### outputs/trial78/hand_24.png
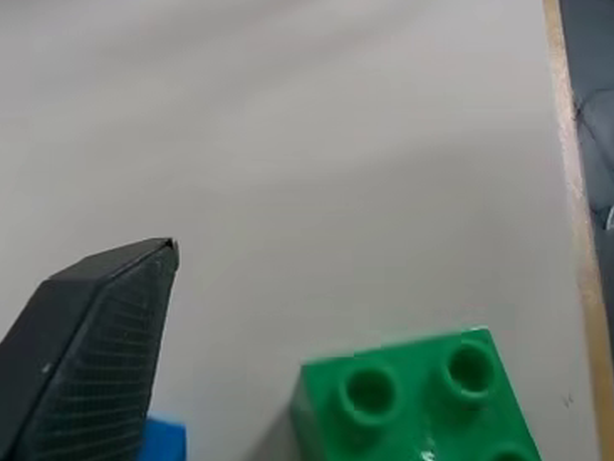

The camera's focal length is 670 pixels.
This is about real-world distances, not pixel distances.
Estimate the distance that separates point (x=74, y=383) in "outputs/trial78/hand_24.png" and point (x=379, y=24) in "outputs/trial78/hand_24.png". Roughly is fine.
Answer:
Approximately 5in.
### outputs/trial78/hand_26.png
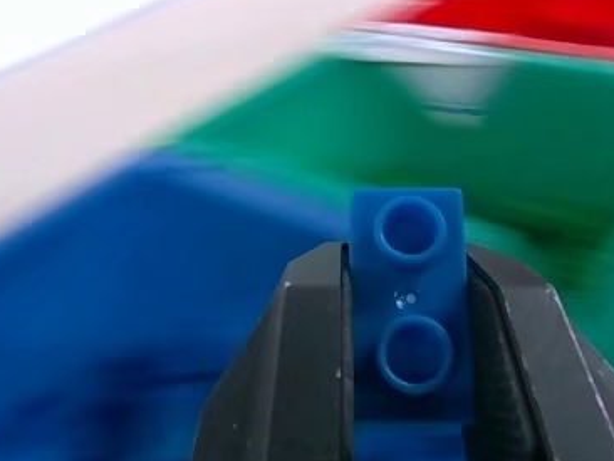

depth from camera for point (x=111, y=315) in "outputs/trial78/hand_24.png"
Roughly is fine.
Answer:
Approximately 3in.
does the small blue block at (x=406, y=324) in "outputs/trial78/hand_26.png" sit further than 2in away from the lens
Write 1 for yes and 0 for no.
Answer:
1
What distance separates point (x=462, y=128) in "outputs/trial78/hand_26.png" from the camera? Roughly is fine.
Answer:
Approximately 11in.
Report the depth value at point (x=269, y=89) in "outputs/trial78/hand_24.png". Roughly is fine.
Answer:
Approximately 6in.
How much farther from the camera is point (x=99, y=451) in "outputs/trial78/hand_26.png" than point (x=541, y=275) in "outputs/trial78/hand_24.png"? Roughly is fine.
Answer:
3in.
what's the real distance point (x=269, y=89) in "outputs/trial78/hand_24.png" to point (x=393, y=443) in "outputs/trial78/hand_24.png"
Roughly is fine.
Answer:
Approximately 3in.
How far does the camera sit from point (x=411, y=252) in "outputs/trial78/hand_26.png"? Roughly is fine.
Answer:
Approximately 3in.
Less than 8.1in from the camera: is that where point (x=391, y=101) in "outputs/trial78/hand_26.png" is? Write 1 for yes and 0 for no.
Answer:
0
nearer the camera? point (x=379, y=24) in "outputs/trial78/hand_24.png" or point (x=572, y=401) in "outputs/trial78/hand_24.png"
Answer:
Point (x=572, y=401) in "outputs/trial78/hand_24.png".
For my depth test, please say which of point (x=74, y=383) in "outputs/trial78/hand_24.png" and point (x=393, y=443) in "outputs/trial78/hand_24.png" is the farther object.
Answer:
Point (x=393, y=443) in "outputs/trial78/hand_24.png".
